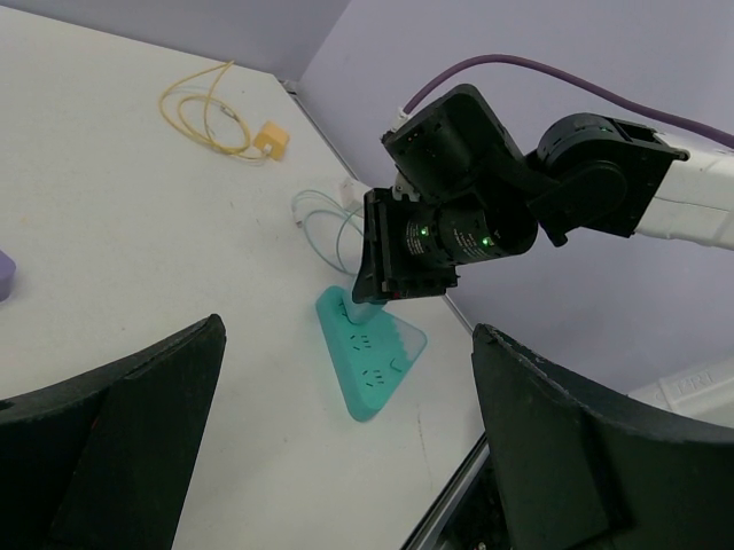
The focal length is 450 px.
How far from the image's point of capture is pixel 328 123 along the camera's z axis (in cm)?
88.1

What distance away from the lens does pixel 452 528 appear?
1.450 ft

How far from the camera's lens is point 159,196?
0.47 metres

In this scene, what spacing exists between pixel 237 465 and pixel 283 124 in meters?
0.56

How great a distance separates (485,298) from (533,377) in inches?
27.68

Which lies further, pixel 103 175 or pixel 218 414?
pixel 103 175

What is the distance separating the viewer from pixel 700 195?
0.27 m

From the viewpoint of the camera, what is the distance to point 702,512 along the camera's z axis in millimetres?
52

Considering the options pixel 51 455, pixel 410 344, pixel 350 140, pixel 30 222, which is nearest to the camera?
pixel 51 455

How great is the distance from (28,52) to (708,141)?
0.80 m

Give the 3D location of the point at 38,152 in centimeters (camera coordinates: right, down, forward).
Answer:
(-30.0, -11.5, 40.7)

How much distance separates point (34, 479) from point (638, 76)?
29.15 inches

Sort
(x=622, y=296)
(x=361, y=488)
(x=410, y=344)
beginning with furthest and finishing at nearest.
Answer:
1. (x=622, y=296)
2. (x=410, y=344)
3. (x=361, y=488)

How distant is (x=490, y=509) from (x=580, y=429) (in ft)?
1.57

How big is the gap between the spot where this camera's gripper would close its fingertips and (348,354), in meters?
0.33

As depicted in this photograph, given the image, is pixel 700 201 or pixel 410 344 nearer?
pixel 700 201

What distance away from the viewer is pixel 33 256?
347 mm

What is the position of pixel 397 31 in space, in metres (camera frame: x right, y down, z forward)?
(0.055, -0.425, 0.768)

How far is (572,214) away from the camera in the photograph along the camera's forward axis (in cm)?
27.9

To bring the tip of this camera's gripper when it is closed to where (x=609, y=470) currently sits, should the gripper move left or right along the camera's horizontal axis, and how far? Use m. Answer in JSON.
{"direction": "right", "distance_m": 0.042}

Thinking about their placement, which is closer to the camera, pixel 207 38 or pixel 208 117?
pixel 208 117

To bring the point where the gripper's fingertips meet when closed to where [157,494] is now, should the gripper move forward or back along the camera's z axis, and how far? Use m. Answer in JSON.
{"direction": "back", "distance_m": 0.046}

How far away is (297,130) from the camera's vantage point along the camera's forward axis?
0.76 meters

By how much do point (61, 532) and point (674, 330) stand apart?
0.75 m

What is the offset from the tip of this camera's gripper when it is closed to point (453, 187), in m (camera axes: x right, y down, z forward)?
(0.066, -0.079, 0.155)

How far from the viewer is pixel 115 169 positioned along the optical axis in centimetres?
45.3

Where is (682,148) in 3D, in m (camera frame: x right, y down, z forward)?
(0.193, -0.079, 0.270)
